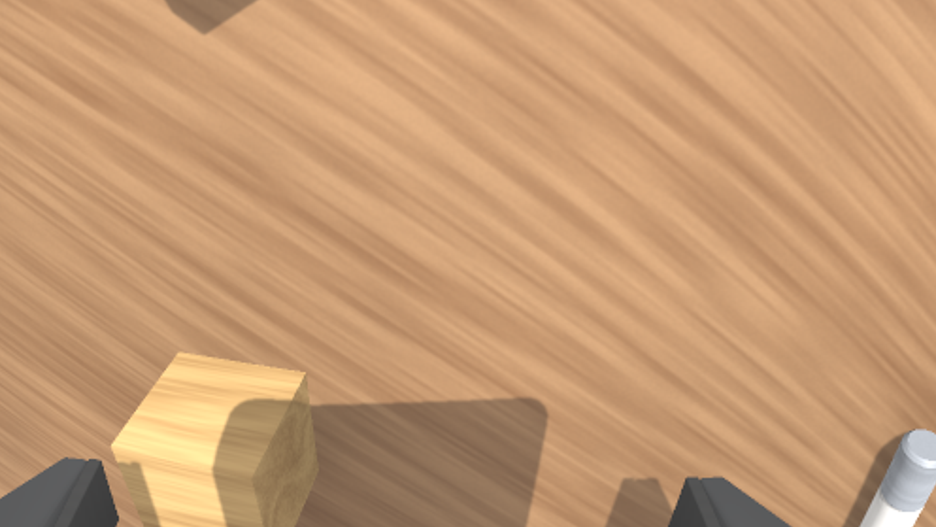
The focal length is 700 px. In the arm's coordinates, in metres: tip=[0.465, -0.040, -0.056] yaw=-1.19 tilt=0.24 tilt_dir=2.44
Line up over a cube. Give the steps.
Cube: pixel (221, 458)
Where the gripper would land: (431, 379)
Gap right in the image ≈ -0.031 m
Gap up in the image ≈ -0.004 m
Image right, in the arm's axes = (cos(yaw), sin(yaw)) = (cos(-1.19), sin(-1.19)) = (0.372, -0.928)
Image up, in the arm's axes = (-sin(yaw), cos(yaw)) = (0.928, 0.372)
Move = gap right × image right + gap up × image up = -0.031 × (0.372, -0.928) + (-0.004) × (0.928, 0.372) = (-0.015, 0.027) m
Target = tip + move = (0.465, -0.040) + (-0.015, 0.027) = (0.450, -0.013) m
Length of the move = √((-0.015)² + 0.027²) = 0.031 m
Already lined up (within 0.02 m)? 0.031 ≥ 0.02, so no
